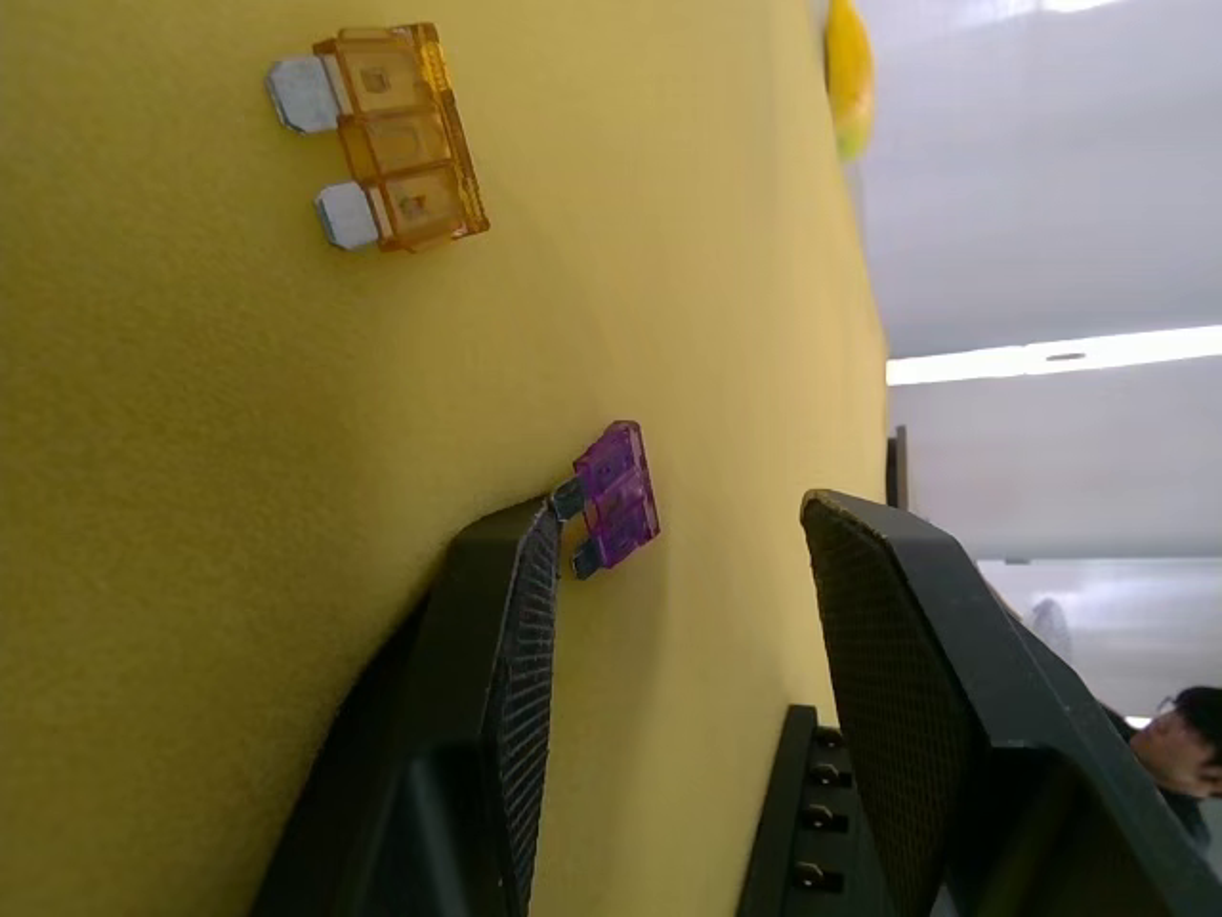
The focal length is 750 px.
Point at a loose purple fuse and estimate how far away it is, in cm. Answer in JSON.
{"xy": [615, 501], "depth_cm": 10.1}
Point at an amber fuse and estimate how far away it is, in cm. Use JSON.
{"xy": [392, 140], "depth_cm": 6.7}
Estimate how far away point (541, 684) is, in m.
0.08
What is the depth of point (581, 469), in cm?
9.9
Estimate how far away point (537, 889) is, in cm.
8.1
